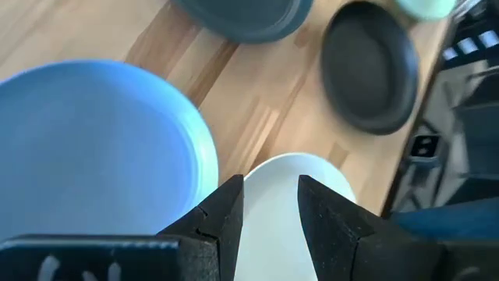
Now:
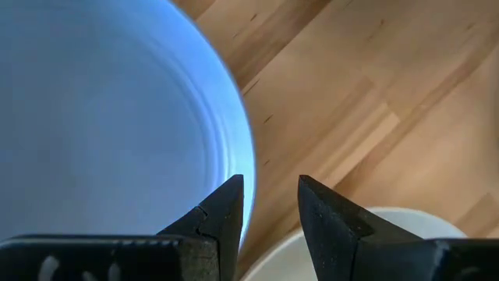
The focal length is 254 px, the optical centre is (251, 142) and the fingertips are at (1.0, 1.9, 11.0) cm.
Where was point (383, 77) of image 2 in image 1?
[263, 93]
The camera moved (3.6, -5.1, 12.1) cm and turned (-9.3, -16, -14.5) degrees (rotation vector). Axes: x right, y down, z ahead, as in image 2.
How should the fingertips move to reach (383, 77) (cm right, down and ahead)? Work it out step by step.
Match in image 1: (263, 93)
Lens distortion: small
Without the rotation = (263, 93) rotated by (9.3, 16, 14.5) degrees = (358, 59)
Parallax in x = 358 - 383 = -25 px
Pixels from centre = 358 - 251 = 107 px
Depth = (focal length · move right - pixels from centre · move ahead) / parallax = (254 · 3.6 - 107 · 12.1) / (-25) = (914.4 - 1294.7) / (-25) = -380.3 / (-25) = 15.2 cm
Right of the camera = (x - centre x) · depth / focal length = (383 - 251) · 15.2 / 254 = 7.9 cm
Down from the camera = (y - centre y) · depth / focal length = (77 - 142) · 15.2 / 254 = -3.9 cm
From the fingertips = (right, down, depth) - fingertips = (7.9, -3.9, 15.2) - (1.0, 1.9, 11.0) = (6.9, -5.8, 4.2) cm
Would the fingertips close on that exact spot? no
